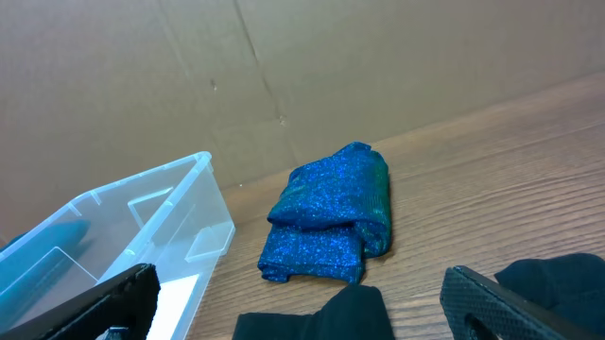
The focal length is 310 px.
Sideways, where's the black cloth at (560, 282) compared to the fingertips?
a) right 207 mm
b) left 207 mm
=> a
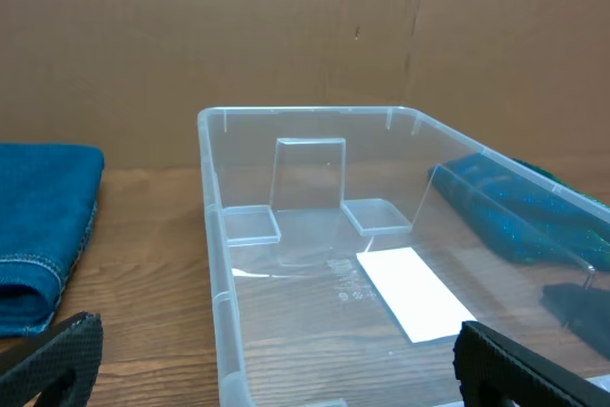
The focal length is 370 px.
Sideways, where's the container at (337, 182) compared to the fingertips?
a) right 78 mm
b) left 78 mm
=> a
